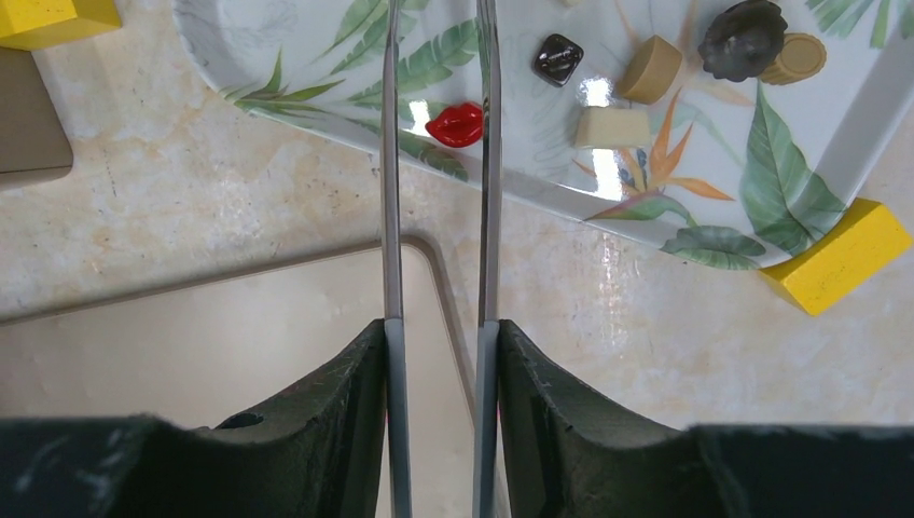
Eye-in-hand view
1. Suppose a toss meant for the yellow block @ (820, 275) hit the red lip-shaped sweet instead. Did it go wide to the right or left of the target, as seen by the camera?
left
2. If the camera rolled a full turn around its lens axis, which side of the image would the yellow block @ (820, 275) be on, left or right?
right
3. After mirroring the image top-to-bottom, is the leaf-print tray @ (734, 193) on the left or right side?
right
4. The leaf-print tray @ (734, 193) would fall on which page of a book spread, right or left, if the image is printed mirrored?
left
